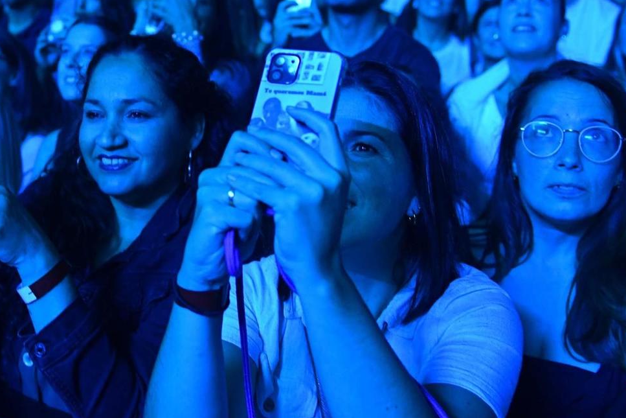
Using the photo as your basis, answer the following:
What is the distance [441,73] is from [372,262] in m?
3.00

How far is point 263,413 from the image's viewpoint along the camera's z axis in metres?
1.37

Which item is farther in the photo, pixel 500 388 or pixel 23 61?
pixel 23 61

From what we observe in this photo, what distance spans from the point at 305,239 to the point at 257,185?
86 mm

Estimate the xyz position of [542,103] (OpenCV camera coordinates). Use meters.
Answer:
(0.55, -0.26, 2.01)

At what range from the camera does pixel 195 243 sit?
1.04 meters

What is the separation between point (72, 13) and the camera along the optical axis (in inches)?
185

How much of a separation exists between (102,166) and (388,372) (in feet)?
3.42

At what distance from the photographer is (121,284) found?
5.81ft

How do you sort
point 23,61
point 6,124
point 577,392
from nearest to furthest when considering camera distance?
point 577,392 < point 6,124 < point 23,61

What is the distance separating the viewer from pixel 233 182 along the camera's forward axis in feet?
3.19

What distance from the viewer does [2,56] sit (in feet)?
10.9

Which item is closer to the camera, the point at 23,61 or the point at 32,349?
the point at 32,349

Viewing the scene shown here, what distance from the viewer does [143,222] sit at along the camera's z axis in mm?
1913

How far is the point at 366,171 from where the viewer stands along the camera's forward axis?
1.40 metres

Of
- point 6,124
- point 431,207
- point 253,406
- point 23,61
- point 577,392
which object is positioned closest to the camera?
point 253,406

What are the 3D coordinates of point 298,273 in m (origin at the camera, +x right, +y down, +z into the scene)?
(-0.02, 0.08, 0.97)

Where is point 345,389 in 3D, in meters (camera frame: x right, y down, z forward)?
(0.04, 0.22, 1.02)

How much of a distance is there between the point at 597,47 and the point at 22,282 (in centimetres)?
382

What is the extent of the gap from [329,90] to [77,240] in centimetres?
109

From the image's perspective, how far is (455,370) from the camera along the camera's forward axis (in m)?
1.25

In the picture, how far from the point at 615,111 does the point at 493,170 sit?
3.18ft

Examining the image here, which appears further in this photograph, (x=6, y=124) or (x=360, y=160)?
(x=6, y=124)
